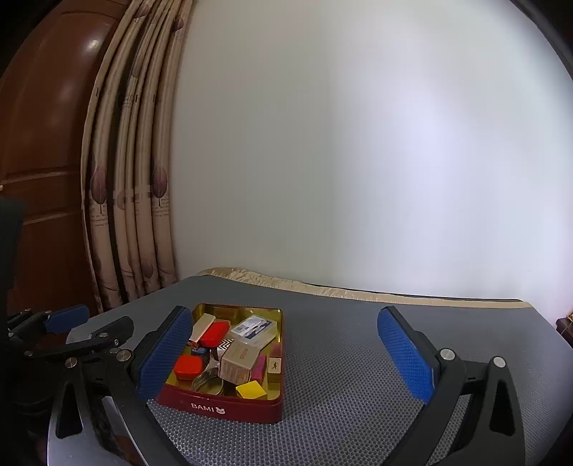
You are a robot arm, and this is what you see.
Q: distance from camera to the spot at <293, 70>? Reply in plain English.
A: Depth: 58.1 centimeters.
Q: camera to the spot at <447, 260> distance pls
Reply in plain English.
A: Approximately 54.5 centimeters.
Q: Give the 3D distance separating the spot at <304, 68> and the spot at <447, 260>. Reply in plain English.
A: It comes to 78.2 centimeters.
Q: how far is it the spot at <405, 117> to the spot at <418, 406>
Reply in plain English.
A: approx 70.5 centimeters
